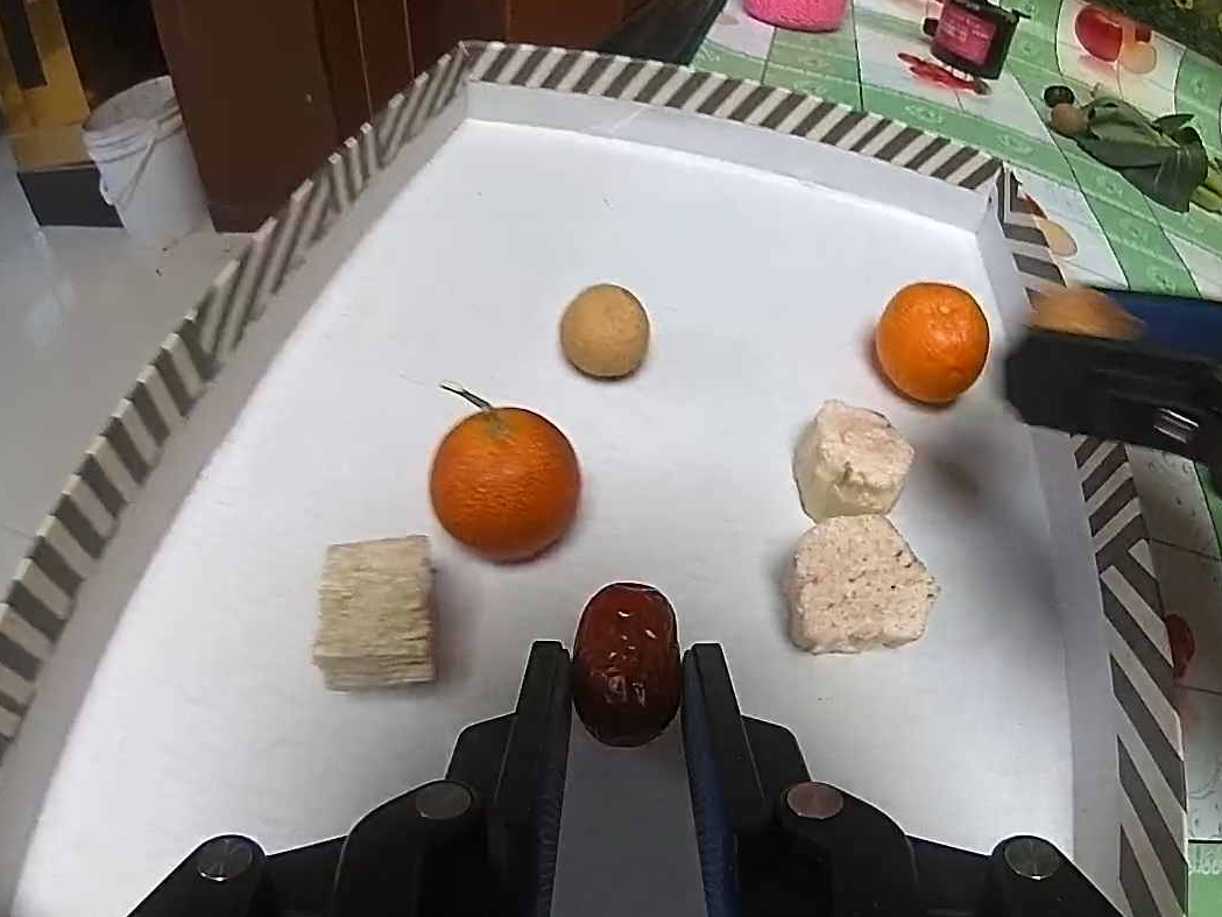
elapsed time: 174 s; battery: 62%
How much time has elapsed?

174 s

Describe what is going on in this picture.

A black gripper holds a shiny reddish-brown oval item over a white tray with orange fruits, a small tan ball and some pale chunks on it, beside a green and white patterned surface.

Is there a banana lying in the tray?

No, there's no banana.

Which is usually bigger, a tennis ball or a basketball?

A basketball.

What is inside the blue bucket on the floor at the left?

The bucket is white, and its contents can't be seen.

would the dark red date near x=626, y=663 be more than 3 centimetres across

no

